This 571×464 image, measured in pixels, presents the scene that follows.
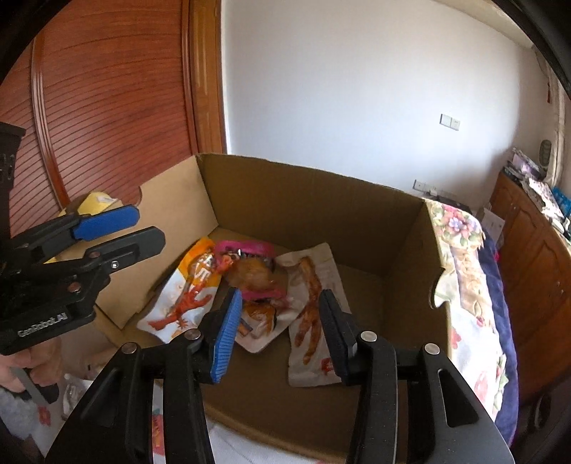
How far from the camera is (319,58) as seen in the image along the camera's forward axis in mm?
1192

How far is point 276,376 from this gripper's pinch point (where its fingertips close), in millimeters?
99

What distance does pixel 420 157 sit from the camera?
134.4cm

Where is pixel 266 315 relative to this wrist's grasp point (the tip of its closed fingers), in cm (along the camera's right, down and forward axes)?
(-1.6, 4.1, 7.8)

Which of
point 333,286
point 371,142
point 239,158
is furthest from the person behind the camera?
point 371,142

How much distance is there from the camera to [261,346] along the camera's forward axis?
0.19m

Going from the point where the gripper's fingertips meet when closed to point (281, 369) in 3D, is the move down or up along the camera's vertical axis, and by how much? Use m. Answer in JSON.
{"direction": "down", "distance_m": 0.086}

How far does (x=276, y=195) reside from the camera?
0.26 m

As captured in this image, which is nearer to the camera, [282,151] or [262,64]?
[262,64]

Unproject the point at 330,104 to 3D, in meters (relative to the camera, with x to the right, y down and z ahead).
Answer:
(0.372, -0.990, 1.405)

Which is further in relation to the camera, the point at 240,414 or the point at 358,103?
the point at 358,103

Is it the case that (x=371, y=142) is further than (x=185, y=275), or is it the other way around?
(x=371, y=142)

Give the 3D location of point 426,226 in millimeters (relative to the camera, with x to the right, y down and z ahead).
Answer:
(130, -9, 165)

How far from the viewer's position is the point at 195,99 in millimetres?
816

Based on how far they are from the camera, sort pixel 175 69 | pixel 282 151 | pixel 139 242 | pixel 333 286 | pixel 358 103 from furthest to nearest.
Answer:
pixel 282 151, pixel 358 103, pixel 175 69, pixel 333 286, pixel 139 242

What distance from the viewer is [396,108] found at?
3.967 feet

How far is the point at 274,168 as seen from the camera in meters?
0.24

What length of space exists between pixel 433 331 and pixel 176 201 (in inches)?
11.55

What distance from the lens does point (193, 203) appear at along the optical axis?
286 millimetres

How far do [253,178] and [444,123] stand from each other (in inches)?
64.68

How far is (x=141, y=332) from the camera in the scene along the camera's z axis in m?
0.19

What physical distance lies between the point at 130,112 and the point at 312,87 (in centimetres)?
130.9

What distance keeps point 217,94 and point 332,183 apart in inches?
73.02

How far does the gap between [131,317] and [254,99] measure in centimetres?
187.9

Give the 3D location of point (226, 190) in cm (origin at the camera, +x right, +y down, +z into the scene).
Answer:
(-7.5, -6.3, 29.2)

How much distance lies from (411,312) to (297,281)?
0.13 metres

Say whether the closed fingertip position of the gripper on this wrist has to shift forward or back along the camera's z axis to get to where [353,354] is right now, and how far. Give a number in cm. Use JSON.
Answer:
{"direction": "back", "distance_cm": 6.0}
